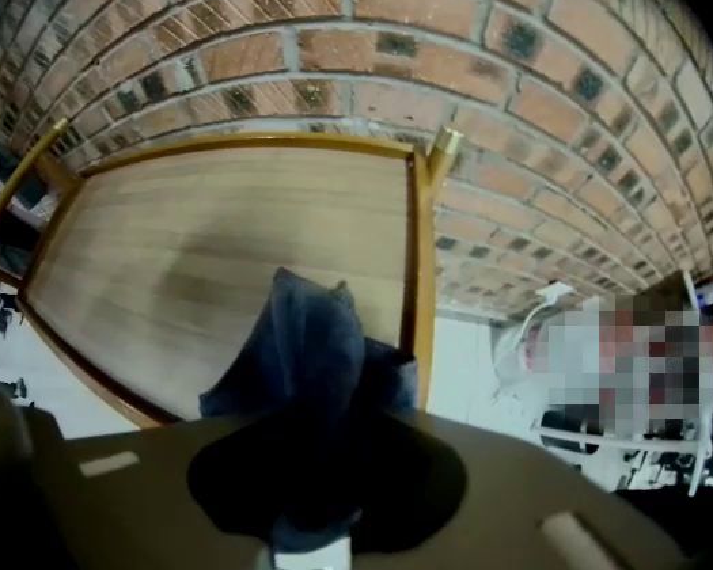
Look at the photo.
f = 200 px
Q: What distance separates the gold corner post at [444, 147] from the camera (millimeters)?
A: 159mm
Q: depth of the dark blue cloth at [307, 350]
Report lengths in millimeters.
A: 96mm
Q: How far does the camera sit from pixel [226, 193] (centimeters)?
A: 16.4cm
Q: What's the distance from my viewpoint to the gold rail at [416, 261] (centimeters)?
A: 13.2cm
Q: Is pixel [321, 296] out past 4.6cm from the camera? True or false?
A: True
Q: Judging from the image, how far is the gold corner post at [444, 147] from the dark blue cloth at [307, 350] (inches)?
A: 7.6in
